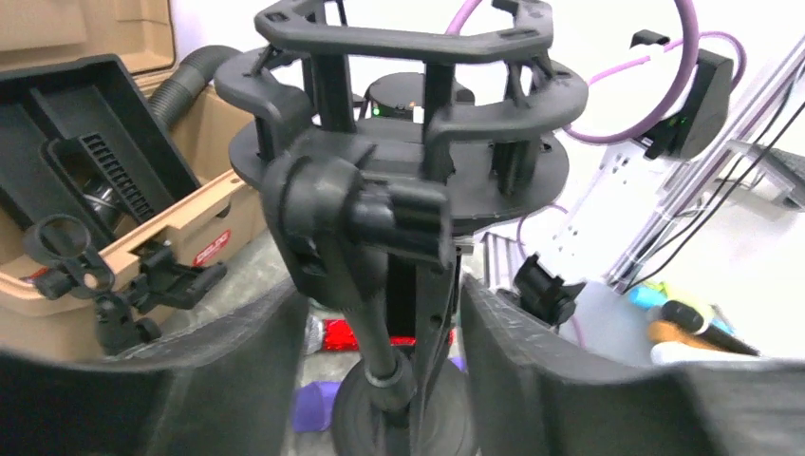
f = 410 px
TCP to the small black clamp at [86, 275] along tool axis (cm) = 7
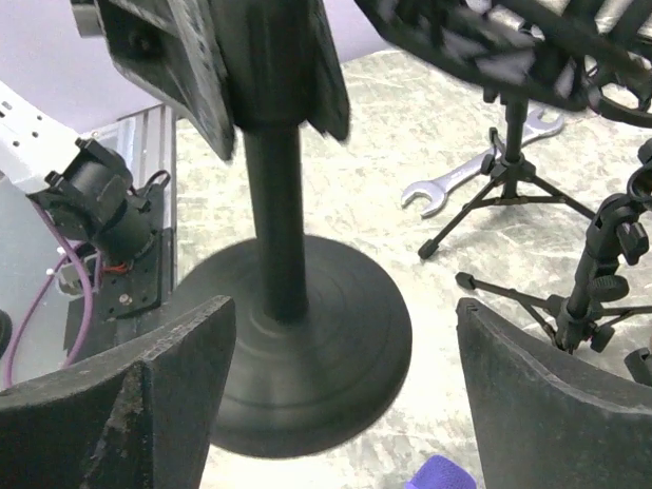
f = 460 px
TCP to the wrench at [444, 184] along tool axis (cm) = 32
